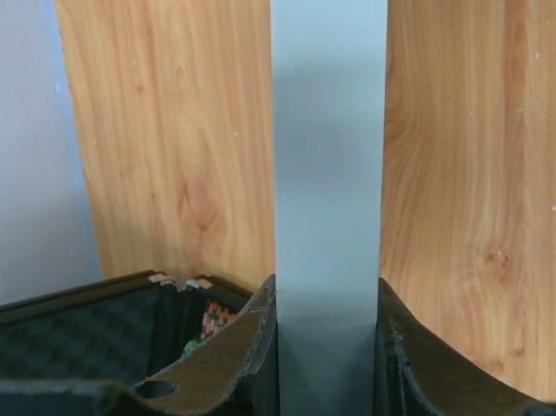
Question: Tell me if the spot at pixel (271, 331) is farther away than the spot at pixel (76, 236). Reply YES or NO.
Answer: NO.

Question: Does the camera see the spot at pixel (423, 6) from a shorter distance than the spot at pixel (67, 184)? Reply YES or NO.
Answer: YES.

Question: In terms of depth, which comes first from the camera: the spot at pixel (447, 393) or the spot at pixel (368, 266)?
Answer: The spot at pixel (447, 393).

Question: What's the depth of the spot at pixel (373, 4) in this frame (cm)?
Answer: 9.2 cm.

Question: What is the direct line distance between the spot at pixel (373, 4) and the spot at pixel (67, 184) (cm)?
Answer: 54.9 cm.

